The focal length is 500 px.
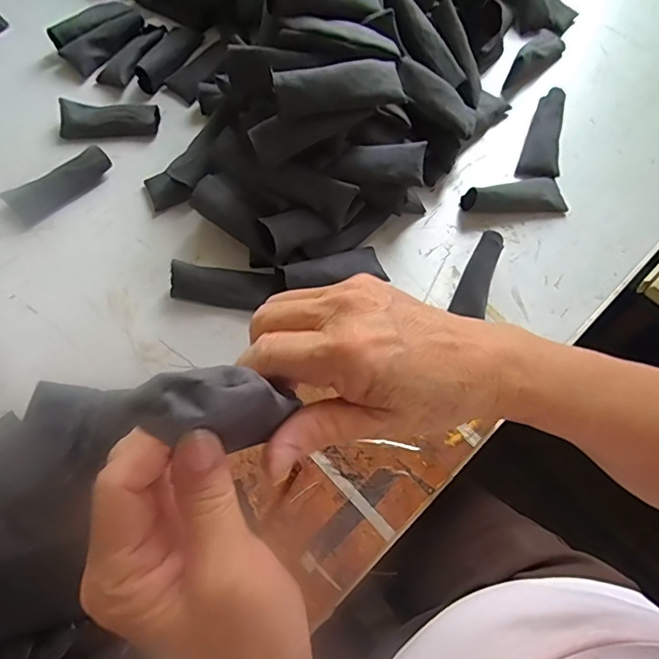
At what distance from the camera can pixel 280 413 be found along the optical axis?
0.642ft

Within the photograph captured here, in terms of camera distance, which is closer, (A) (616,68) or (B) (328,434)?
(B) (328,434)

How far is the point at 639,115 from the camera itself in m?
0.572

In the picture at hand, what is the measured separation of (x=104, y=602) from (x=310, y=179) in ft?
1.205

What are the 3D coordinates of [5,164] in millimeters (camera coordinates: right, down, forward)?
(-352, -179, 544)

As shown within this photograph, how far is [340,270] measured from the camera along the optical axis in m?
0.464

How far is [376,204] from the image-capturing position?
1.599 feet

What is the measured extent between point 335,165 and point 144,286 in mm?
217

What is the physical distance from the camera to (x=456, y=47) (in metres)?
0.510

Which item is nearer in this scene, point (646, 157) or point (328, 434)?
point (328, 434)

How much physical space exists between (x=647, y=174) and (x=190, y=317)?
0.509 meters

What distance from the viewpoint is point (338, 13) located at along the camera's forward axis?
17.34 inches

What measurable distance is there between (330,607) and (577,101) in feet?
1.949

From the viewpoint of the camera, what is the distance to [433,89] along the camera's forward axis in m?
0.485

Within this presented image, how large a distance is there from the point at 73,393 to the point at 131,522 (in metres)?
0.312

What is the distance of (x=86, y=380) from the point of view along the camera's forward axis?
0.445 m

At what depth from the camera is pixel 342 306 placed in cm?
20.8

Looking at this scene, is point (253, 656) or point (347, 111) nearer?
point (253, 656)

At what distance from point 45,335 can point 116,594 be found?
36.6 centimetres

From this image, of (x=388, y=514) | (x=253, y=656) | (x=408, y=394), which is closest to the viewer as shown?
(x=253, y=656)

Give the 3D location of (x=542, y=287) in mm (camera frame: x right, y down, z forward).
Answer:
(207, -41, 487)

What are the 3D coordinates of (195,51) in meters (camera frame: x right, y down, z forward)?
(-0.164, -0.339, 0.611)

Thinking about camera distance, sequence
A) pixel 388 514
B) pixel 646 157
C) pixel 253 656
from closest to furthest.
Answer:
1. pixel 253 656
2. pixel 388 514
3. pixel 646 157
